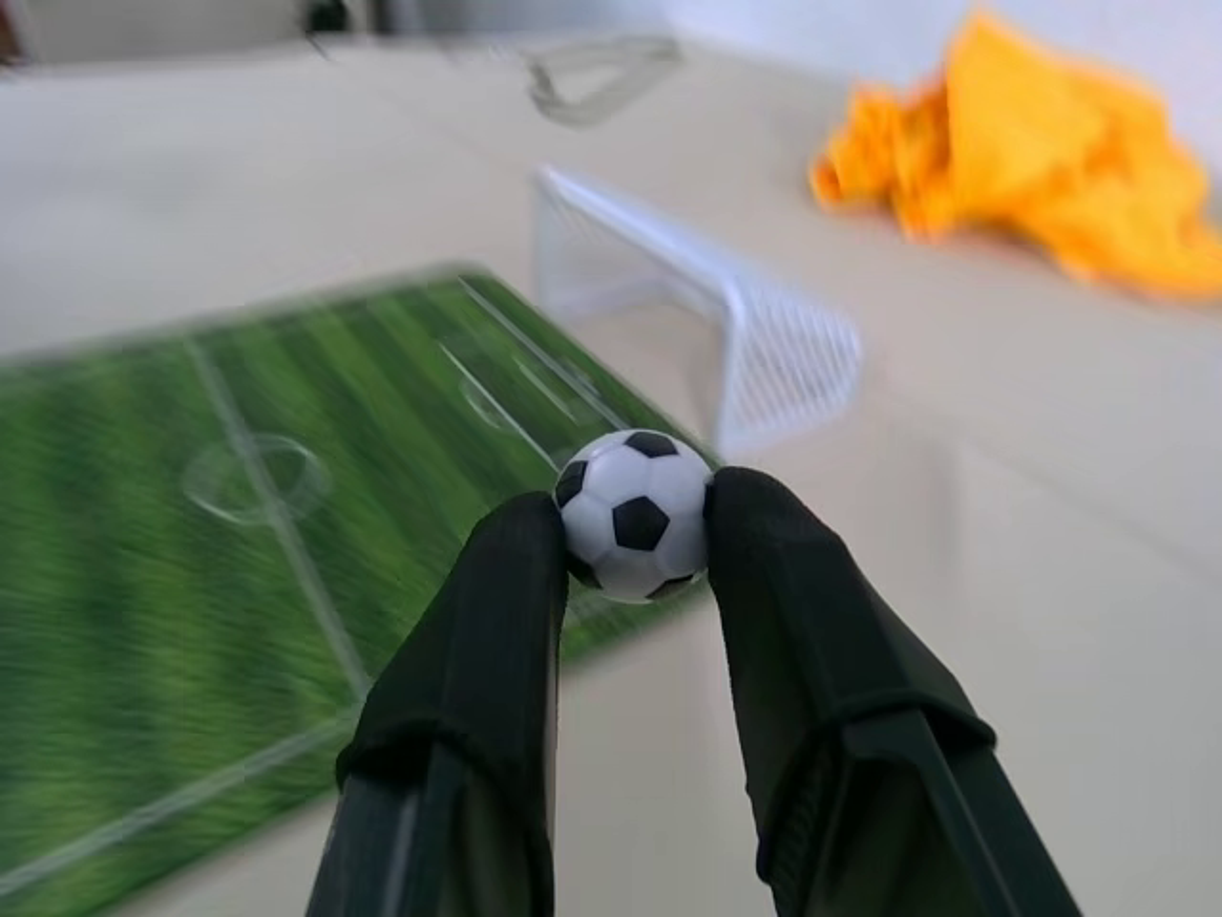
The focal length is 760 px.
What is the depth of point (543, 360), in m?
0.288
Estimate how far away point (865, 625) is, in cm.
6.4
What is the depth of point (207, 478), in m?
0.225
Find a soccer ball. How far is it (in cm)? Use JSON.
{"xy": [631, 491], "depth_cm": 9.1}
